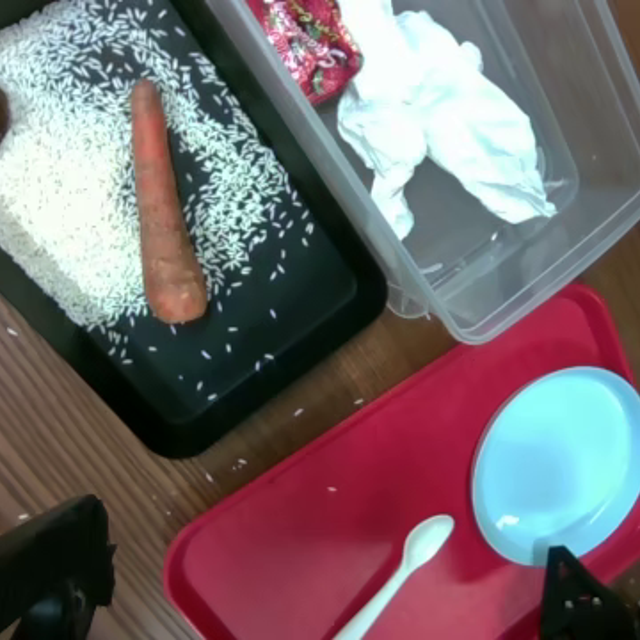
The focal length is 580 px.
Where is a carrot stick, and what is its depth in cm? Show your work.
Position in the image: (171, 269)
Endpoints: (131, 108), (183, 321)
Apparent size = sqrt((183 - 131)**2 + (321 - 108)**2) = 219 px
Real size ~ 12.8 cm
Distance from the camera = focal length * real size / apparent size = 580 * 12.8 / 219 = 33.9 cm
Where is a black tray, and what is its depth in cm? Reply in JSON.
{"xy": [333, 292], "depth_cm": 41.5}
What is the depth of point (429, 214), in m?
0.42
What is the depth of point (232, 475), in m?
0.42
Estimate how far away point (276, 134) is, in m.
0.38
